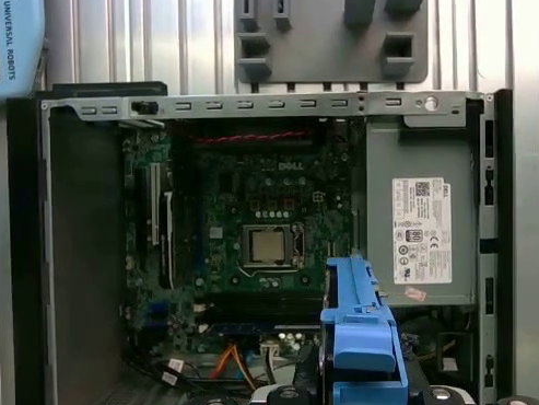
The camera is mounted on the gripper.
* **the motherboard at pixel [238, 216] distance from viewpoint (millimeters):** 460
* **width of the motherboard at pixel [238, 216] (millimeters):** 245
